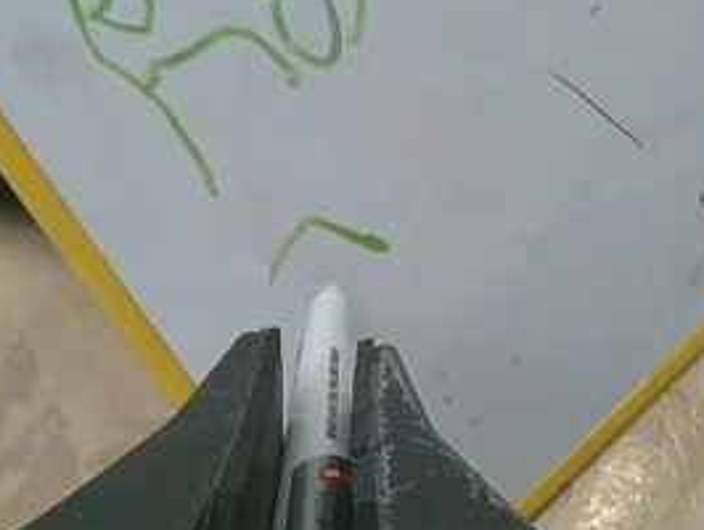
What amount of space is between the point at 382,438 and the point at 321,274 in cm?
10.7

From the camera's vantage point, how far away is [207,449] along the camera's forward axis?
103 millimetres

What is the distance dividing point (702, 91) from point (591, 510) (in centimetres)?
10.6

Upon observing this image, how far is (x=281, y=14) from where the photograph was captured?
0.204 m

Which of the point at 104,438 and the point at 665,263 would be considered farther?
the point at 104,438

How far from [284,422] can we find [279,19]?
0.323 feet

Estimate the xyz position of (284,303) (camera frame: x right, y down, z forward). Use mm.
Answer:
(-14, 8, 209)

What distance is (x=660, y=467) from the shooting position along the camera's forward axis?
0.253 m

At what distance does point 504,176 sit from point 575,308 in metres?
0.037

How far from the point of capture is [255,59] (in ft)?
0.663

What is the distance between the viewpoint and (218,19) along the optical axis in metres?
0.199

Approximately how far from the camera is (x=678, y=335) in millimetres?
257

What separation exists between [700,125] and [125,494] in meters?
0.201

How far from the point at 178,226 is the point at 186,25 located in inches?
1.51

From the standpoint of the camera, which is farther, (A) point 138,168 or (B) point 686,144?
(B) point 686,144

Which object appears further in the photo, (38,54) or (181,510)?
(38,54)

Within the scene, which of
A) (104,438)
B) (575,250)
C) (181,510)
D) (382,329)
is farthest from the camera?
(104,438)

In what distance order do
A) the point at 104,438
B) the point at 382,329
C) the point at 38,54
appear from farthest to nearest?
the point at 104,438 → the point at 382,329 → the point at 38,54

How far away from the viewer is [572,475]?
0.255 m

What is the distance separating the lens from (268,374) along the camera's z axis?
131 millimetres

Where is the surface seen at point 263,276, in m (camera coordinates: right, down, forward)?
(-0.018, 0.002, 0.207)

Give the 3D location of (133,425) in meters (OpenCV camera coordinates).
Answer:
(-0.061, 0.044, 0.291)

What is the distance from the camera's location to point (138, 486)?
0.094 metres
